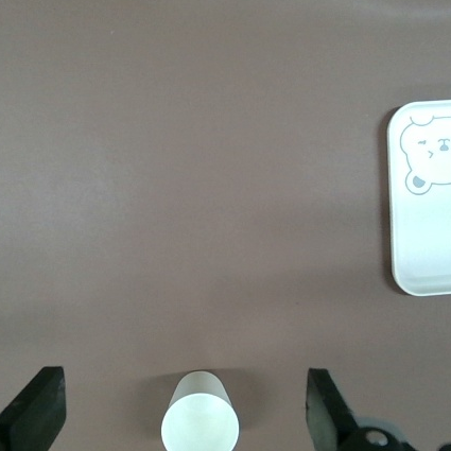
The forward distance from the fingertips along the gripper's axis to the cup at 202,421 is 0.237m.
